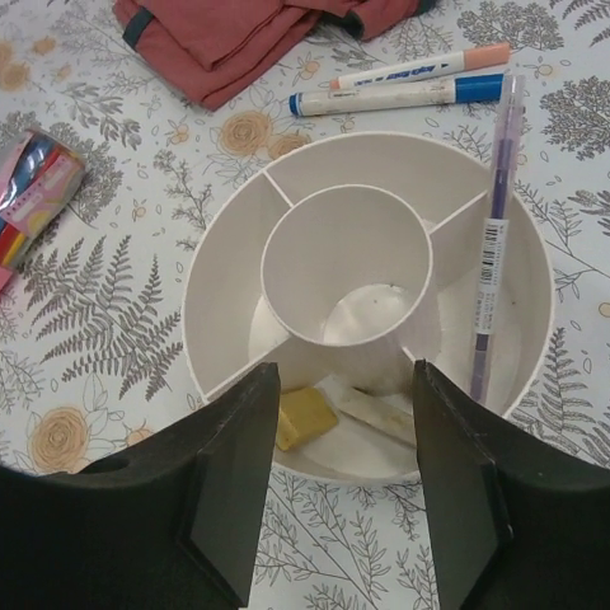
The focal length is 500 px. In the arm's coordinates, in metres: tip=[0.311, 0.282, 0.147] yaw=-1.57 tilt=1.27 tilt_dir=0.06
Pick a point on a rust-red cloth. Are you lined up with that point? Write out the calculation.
Rust-red cloth: pixel (210, 47)
Going straight down, the gripper lands at: (381, 421)
Offset right in the image ≈ -0.122 m
Offset up in the image ≈ 0.278 m
Image right, in the arm's axes = (cos(yaw), sin(yaw)) = (cos(-1.57), sin(-1.57)) = (0.001, -1.000)
Image up, in the arm's axes = (-sin(yaw), cos(yaw)) = (1.000, 0.001)
Move = offset right × image right + offset up × image up = -0.122 × (0.001, -1.000) + 0.278 × (1.000, 0.001) = (0.278, 0.122) m
Goal = tip + move = (0.311, 0.282) + (0.278, 0.122) = (0.589, 0.404) m
Distance to move = √(0.278² + 0.122²) = 0.304 m
Lined up (within 0.02 m)? 0.304 ≥ 0.02, so no
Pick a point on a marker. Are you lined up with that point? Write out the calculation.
Marker: pixel (489, 56)
Going straight down, the gripper lands at: (381, 421)
Offset right in the image ≈ 0.075 m
Offset up in the image ≈ 0.243 m
Image right, in the arm's axes = (cos(yaw), sin(yaw)) = (cos(-1.57), sin(-1.57)) = (0.001, -1.000)
Image up, in the arm's axes = (-sin(yaw), cos(yaw)) = (1.000, 0.001)
Move = offset right × image right + offset up × image up = 0.075 × (0.001, -1.000) + 0.243 × (1.000, 0.001) = (0.243, -0.075) m
Goal = tip + move = (0.311, 0.282) + (0.243, -0.075) = (0.554, 0.207) m
Distance to move = √(0.243² + (-0.075)²) = 0.254 m
Lined up (within 0.02 m)? 0.254 ≥ 0.02, so no
